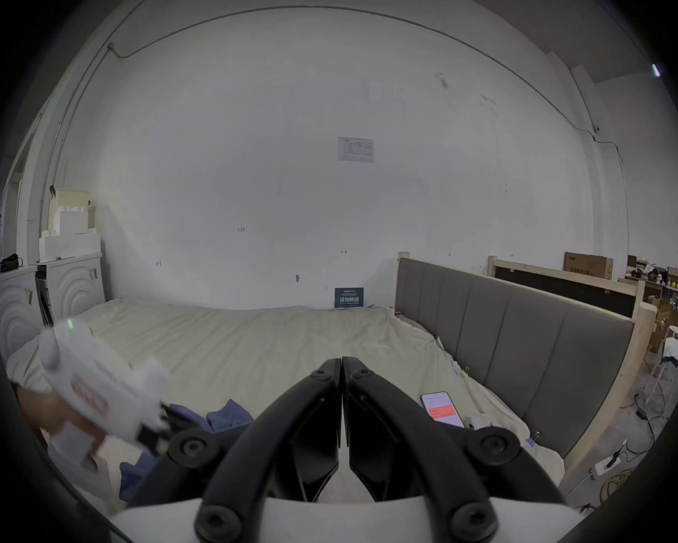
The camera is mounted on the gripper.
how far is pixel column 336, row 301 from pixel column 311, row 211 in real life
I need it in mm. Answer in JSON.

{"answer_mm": 550}

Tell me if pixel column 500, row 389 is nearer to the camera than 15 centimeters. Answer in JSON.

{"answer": false}

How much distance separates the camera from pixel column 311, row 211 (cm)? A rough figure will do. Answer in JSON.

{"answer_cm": 118}

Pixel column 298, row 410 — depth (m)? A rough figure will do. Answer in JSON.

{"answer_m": 0.06}

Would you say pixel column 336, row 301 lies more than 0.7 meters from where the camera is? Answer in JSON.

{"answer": true}

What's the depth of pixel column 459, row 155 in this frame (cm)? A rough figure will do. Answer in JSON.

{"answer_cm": 123}

